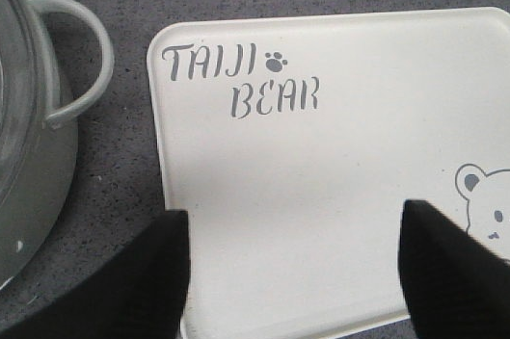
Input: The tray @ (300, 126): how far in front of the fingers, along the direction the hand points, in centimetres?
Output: about 27.0 centimetres
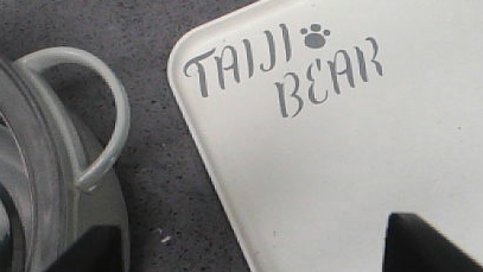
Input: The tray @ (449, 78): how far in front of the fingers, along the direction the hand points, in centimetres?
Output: about 27.4 centimetres
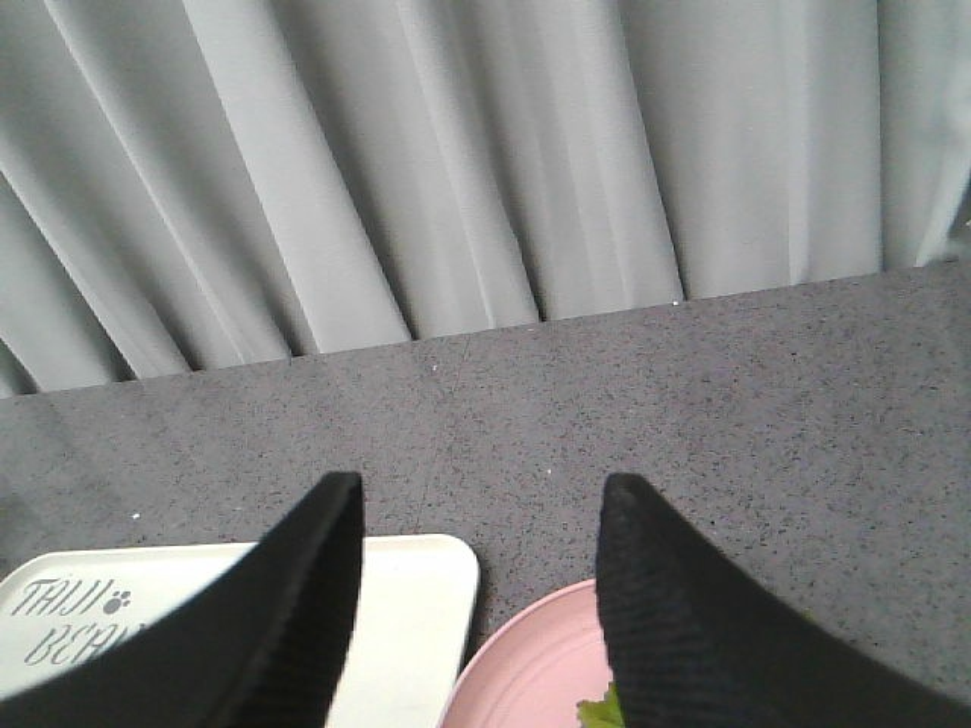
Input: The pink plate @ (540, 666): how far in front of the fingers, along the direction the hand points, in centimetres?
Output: about 20.1 centimetres
